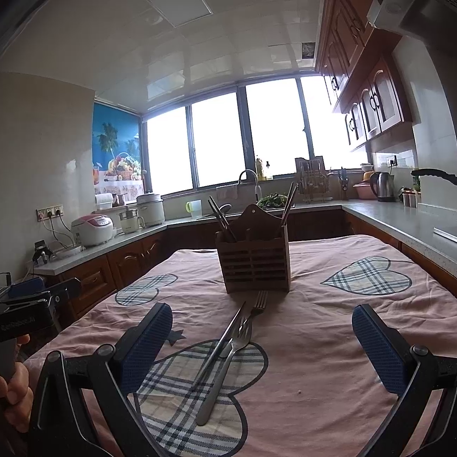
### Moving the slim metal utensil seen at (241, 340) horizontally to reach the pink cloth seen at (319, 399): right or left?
right

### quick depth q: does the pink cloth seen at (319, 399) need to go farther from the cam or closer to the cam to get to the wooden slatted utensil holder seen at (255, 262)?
farther

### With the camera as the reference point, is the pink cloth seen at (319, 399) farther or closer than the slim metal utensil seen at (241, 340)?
closer

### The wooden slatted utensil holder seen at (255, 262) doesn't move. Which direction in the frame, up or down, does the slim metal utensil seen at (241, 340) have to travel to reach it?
up

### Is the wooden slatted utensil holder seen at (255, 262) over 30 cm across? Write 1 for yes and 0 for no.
0

